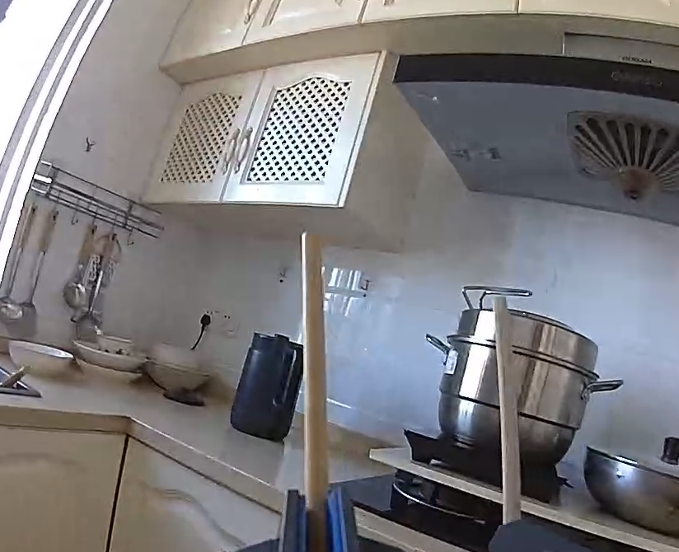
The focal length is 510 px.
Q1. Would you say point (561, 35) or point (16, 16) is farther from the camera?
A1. Point (16, 16)

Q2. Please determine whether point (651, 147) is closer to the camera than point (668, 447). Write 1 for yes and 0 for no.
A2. 0

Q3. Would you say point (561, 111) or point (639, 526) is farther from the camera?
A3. Point (561, 111)

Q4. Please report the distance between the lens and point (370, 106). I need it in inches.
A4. 45.9 inches

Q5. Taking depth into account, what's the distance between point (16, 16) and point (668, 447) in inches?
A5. 75.6 inches

